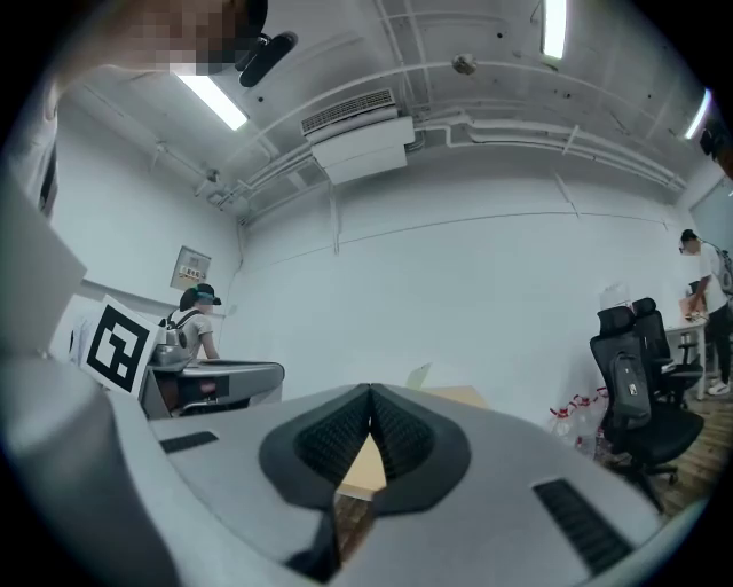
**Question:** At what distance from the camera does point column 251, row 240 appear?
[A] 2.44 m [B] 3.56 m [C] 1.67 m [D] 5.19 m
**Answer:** [A]

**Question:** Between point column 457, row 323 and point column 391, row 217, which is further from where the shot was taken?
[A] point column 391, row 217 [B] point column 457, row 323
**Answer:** [A]

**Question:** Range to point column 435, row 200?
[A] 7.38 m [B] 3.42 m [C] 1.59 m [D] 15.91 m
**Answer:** [C]

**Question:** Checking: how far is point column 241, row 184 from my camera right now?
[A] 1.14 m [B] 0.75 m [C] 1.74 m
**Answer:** [C]

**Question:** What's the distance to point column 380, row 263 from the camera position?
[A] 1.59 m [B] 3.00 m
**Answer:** [A]

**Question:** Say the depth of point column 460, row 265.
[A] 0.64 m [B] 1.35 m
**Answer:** [B]

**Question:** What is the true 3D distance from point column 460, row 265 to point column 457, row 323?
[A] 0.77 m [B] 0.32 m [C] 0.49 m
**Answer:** [C]

